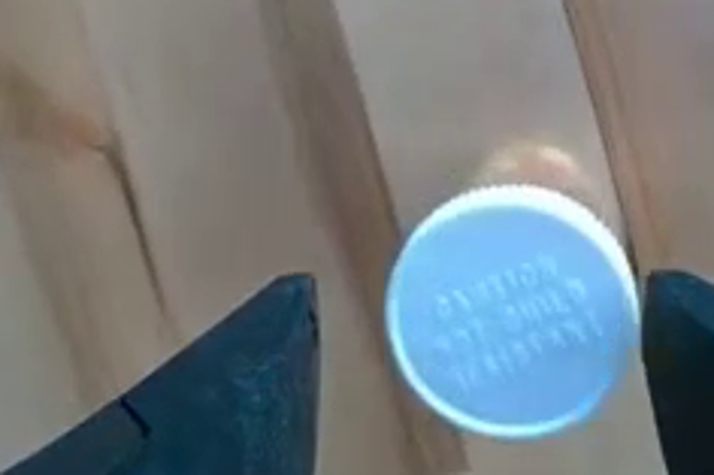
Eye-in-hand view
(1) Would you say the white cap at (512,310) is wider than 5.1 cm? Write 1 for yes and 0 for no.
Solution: 0
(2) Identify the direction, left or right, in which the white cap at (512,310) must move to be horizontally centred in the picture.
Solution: Left.
